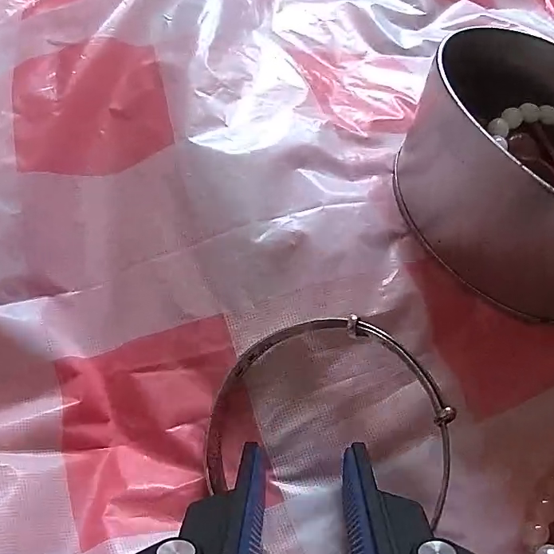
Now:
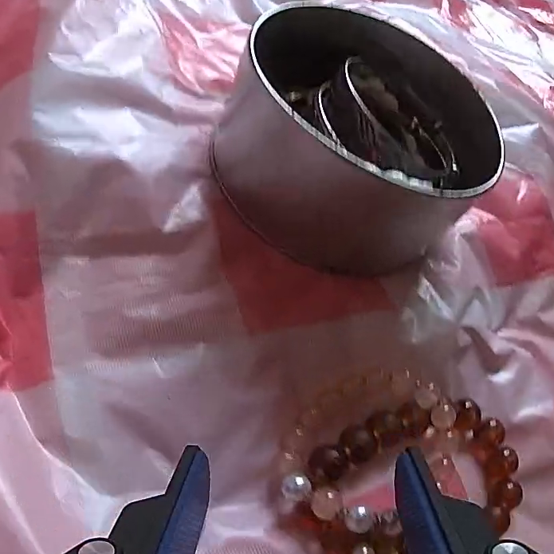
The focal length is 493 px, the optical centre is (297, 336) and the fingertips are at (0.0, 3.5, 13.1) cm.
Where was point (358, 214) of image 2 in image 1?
out of view
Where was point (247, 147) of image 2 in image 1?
[452, 195]
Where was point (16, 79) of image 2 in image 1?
[156, 150]
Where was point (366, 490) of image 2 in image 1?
out of view
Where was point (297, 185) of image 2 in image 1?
[513, 231]
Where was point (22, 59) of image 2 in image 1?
[156, 125]
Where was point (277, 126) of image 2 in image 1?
[488, 170]
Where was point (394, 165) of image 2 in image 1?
out of view
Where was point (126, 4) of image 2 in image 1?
[250, 47]
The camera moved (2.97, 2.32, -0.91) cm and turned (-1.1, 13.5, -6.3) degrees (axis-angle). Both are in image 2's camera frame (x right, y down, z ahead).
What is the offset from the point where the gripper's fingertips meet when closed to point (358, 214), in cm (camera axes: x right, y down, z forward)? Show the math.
In image 1: out of view, so can't triangulate
Depth by eye ≈ 14.0 cm
Right of the camera = (x - centre x) · depth / focal length = (358 - 297) · 14.0 / 493 = 1.7 cm
Down from the camera = (y - centre y) · depth / focal length = (214 - 336) · 14.0 / 493 = -3.5 cm
From the fingertips = (right, down, depth) - fingertips = (1.7, -3.5, 14.0) - (0.0, 3.5, 13.1) = (1.7, -7.0, 0.9) cm
Between the fingers? no
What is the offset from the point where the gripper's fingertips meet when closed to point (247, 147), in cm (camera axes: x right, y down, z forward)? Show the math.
In image 1: (452, 195)
Lens distortion: too large to triangulate
Depth by eye ≈ 14.5 cm
Right of the camera ≈ -1.6 cm
Down from the camera ≈ -5.9 cm
From the fingertips = (right, down, depth) - fingertips = (-1.6, -5.9, 14.5) - (0.0, 3.5, 13.1) = (-1.6, -9.4, 1.4) cm
Between the fingers? no
